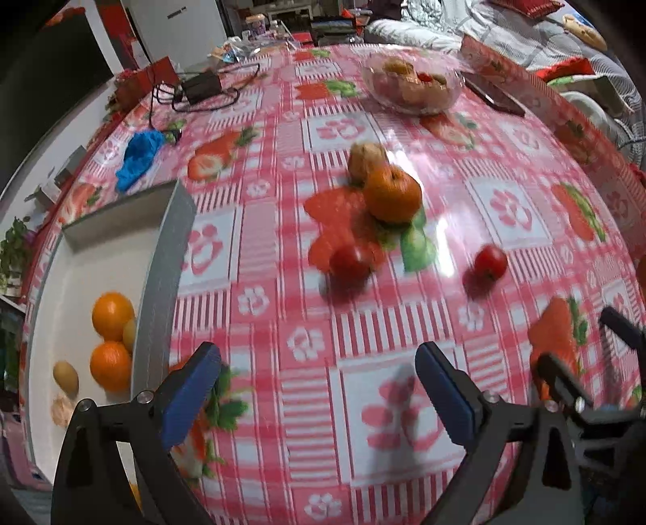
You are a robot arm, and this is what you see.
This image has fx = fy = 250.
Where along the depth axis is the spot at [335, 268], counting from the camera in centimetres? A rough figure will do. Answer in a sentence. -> The spot at [335, 268] sits about 13cm away.
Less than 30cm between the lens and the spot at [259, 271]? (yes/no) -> yes
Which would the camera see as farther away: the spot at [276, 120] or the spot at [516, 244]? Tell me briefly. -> Probably the spot at [276, 120].
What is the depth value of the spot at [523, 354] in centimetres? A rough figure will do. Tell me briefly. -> About 11cm.
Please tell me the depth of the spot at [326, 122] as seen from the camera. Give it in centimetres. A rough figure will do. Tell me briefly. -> About 22cm.
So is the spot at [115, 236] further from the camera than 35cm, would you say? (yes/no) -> no
